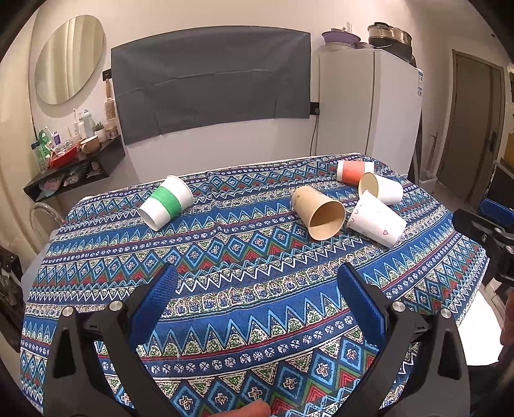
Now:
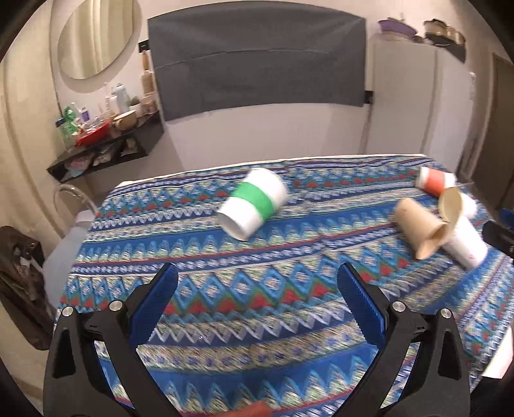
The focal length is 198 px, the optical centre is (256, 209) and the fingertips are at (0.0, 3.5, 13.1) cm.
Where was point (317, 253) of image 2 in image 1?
[211, 237]
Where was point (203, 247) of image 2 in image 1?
[131, 237]
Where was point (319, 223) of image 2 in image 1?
[221, 215]
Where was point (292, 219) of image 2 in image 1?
[199, 214]
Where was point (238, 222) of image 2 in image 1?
[151, 216]
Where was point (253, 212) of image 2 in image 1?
[161, 207]
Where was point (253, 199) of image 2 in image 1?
[162, 198]
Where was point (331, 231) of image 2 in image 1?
[230, 221]
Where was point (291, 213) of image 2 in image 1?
[200, 210]
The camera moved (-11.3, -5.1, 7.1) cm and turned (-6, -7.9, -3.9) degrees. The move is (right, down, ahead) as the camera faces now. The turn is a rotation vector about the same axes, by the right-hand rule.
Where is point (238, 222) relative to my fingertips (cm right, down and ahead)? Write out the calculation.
In image 1: (151, 216)
Lens distortion: too large to triangulate
Depth by eye ≈ 24.9 cm
Right of the camera = (x − centre x) × depth ÷ focal length = (238 − 256) × 24.9 ÷ 198 = -2.3 cm
Down from the camera = (y − centre y) × depth ÷ focal length = (222 − 209) × 24.9 ÷ 198 = 1.6 cm
Offset = (right, down, depth) − fingertips = (-2.3, 1.6, 24.9) − (0.0, 3.5, 13.1) = (-2.3, -1.9, 11.8) cm
Would the fingertips close on that exact spot? no
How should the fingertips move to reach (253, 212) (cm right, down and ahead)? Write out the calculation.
In image 1: (161, 207)
Lens distortion: too large to triangulate
Depth by eye ≈ 25.8 cm
Right of the camera = (x − centre x) × depth ÷ focal length = (253 − 256) × 25.8 ÷ 198 = -0.4 cm
Down from the camera = (y − centre y) × depth ÷ focal length = (212 − 209) × 25.8 ÷ 198 = 0.4 cm
Offset = (right, down, depth) − fingertips = (-0.4, 0.4, 25.8) − (0.0, 3.5, 13.1) = (-0.4, -3.1, 12.7) cm
Would the fingertips close on that exact spot? no
